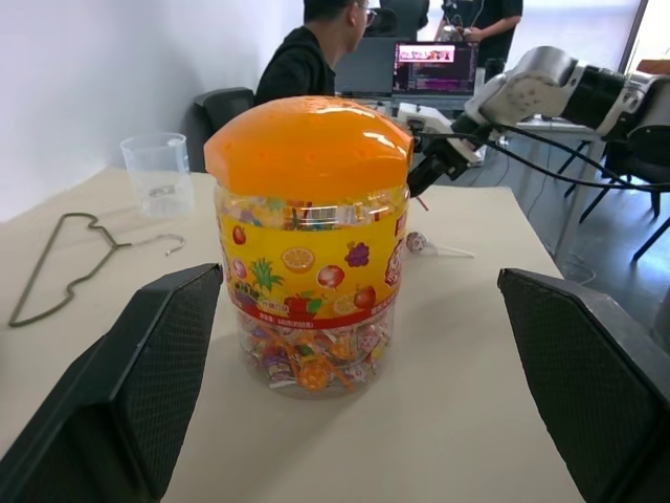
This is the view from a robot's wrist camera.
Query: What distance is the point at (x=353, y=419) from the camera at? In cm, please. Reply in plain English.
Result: Roughly 29.3 cm.
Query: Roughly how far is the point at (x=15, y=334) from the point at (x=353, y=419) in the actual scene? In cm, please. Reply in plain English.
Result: About 31.7 cm, straight-line.
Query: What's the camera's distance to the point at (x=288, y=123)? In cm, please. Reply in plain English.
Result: I'd say 25.5 cm.
